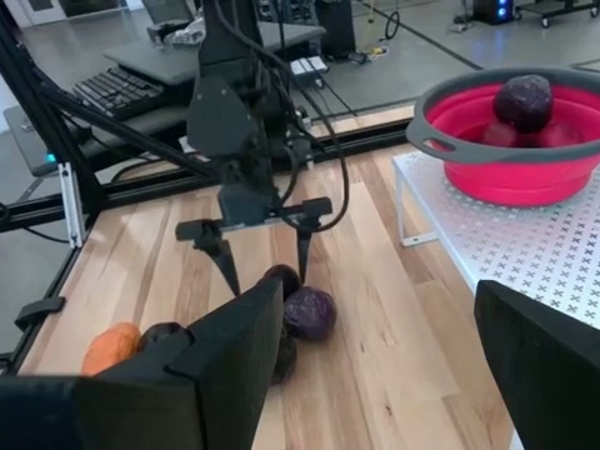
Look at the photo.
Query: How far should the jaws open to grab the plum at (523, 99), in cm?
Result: Something like 5.7 centimetres.
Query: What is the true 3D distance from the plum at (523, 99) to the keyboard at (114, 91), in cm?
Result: About 104.9 centimetres.
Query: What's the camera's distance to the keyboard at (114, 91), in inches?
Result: Looks like 41.9 inches.
